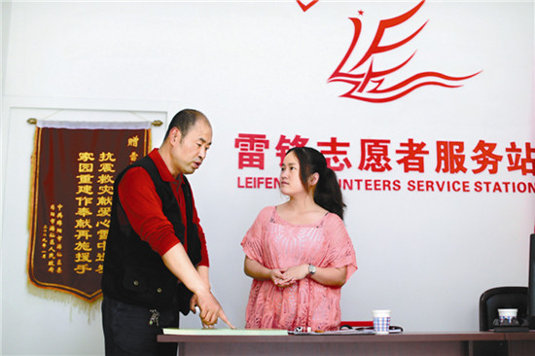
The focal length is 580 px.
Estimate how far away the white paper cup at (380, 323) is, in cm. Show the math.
Opposite edges: (381, 309), (381, 334)
Real size ≈ 8.6 cm
Apparent size = 334 - 309 = 25 px
Distance = focal length * real size / apparent size = 580 * 8.6 / 25 = 199.5 cm
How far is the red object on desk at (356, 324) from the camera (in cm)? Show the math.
Opposite edges: (340, 324), (373, 323)
Real size ≈ 13.7 cm
Apparent size = sqrt((373 - 340)^2 + (324 - 323)^2) = 33 px
Distance = focal length * real size / apparent size = 580 * 13.7 / 33 = 240.8 cm
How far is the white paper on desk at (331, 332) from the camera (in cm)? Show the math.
Opposite edges: (288, 333), (374, 332)
Real size ≈ 29.0 cm
Apparent size = sqrt((374 - 288)^2 + (333 - 332)^2) = 86 px
Distance = focal length * real size / apparent size = 580 * 29.0 / 86 = 195.6 cm
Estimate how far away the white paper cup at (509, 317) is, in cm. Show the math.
Opposite edges: (498, 316), (517, 316)
Real size ≈ 6.9 cm
Apparent size = 517 - 498 = 19 px
Distance = focal length * real size / apparent size = 580 * 6.9 / 19 = 210.6 cm
